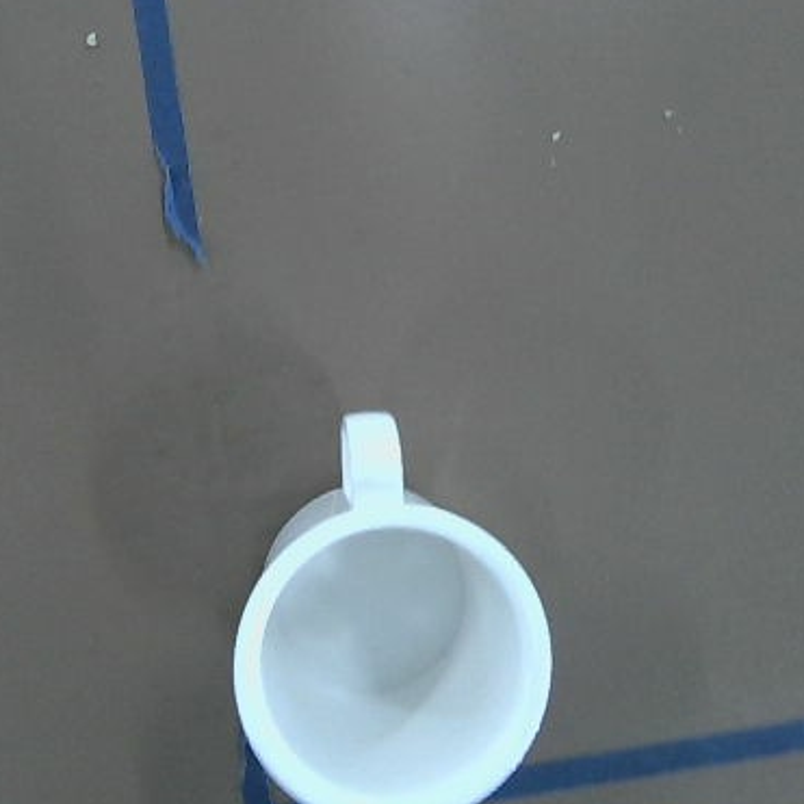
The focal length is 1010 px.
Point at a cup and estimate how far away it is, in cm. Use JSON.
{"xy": [391, 638], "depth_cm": 30.2}
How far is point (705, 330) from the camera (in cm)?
31.4
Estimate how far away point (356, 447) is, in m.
0.261
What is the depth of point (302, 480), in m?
0.308
